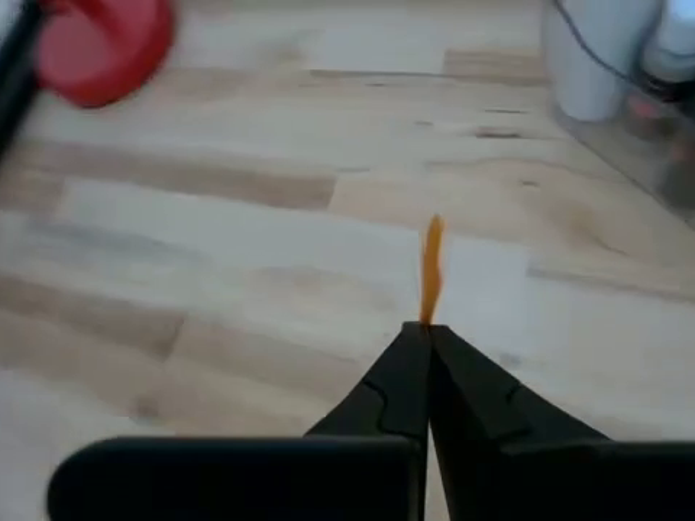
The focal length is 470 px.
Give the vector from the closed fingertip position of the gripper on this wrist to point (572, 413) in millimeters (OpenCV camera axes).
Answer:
(105, 65, 142)

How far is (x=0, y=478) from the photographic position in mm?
365

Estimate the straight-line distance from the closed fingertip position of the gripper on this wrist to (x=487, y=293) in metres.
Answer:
0.194

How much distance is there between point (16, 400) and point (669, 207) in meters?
0.488

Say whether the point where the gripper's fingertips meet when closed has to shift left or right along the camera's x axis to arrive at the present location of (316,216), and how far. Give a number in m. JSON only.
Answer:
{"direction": "left", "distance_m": 0.042}

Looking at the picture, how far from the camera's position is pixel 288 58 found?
1.376 ft

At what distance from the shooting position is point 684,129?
0.216 metres

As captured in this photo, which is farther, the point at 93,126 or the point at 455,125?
the point at 93,126

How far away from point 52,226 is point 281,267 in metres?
0.240

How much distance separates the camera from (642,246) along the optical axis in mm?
267

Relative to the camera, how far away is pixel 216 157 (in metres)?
0.406

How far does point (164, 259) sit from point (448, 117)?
0.810 ft

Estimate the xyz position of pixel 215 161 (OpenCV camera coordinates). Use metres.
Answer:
(-0.110, -0.083, 0.406)

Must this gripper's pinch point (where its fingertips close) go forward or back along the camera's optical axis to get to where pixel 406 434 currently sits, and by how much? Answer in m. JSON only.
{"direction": "back", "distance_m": 0.049}

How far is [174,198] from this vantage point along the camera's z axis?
1.330 ft

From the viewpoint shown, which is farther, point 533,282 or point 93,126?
point 93,126

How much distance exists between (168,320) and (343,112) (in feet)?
0.689

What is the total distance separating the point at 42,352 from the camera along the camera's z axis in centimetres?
39.5

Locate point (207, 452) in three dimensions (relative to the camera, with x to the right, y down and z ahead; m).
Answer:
(-0.010, 0.014, 0.036)

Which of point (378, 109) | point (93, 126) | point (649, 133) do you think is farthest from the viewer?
point (93, 126)

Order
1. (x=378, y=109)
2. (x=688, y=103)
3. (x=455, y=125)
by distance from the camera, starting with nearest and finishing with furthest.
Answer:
(x=688, y=103), (x=455, y=125), (x=378, y=109)

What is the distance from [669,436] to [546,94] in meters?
0.230

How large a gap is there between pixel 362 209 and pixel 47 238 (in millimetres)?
297

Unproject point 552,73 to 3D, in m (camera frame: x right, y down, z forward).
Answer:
(0.128, -0.117, 0.283)

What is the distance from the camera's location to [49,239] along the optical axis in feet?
1.439

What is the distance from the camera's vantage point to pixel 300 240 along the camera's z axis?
13.76 inches

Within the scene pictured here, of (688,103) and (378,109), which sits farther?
(378,109)
